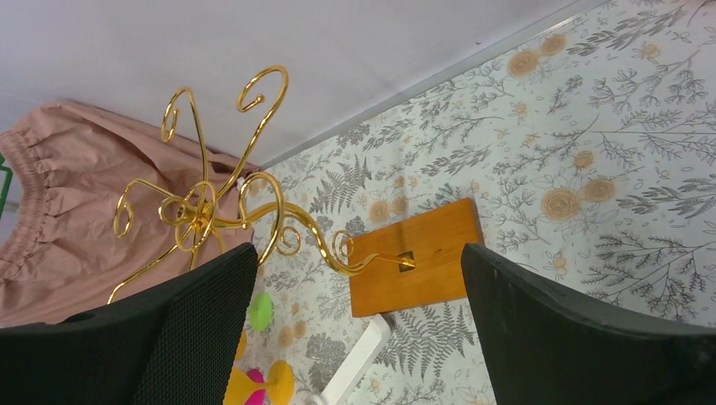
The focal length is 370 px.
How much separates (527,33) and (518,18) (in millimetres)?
24

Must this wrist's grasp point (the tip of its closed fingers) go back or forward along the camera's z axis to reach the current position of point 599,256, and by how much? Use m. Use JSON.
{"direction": "forward", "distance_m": 0.224}

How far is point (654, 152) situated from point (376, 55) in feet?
1.228

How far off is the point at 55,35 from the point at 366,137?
466 mm

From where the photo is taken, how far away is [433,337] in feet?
1.542

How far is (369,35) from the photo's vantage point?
51.5 cm

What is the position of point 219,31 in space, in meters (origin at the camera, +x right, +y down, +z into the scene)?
(-0.196, -0.241, 0.499)

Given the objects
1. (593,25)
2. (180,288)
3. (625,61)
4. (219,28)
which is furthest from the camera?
(219,28)

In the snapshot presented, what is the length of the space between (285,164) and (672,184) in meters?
0.644

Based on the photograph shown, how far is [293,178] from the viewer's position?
763mm

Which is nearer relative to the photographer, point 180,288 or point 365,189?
point 180,288

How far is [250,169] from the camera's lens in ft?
2.859

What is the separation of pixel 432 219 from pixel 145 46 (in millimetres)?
475

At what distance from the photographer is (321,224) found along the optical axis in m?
0.667

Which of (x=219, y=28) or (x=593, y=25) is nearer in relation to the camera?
(x=593, y=25)

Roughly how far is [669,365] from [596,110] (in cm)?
44.2

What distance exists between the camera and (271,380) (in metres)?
0.651

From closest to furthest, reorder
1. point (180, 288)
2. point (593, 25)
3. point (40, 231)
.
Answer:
point (180, 288), point (593, 25), point (40, 231)

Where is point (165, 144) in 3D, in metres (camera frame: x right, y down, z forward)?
(-0.386, -0.122, 0.713)

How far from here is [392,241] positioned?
1.734ft

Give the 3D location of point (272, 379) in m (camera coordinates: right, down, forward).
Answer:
(-0.159, 0.308, 0.648)

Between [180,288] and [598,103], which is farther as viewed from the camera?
[598,103]

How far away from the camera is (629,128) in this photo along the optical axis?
1.260ft

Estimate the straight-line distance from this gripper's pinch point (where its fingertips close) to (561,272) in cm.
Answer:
33.0

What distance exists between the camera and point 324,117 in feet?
2.295

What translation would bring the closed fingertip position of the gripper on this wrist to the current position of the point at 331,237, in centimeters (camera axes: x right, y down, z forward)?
(-5.2, 3.6, 49.4)

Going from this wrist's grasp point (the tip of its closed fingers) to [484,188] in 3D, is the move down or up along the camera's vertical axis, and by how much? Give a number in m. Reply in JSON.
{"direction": "up", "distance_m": 0.042}
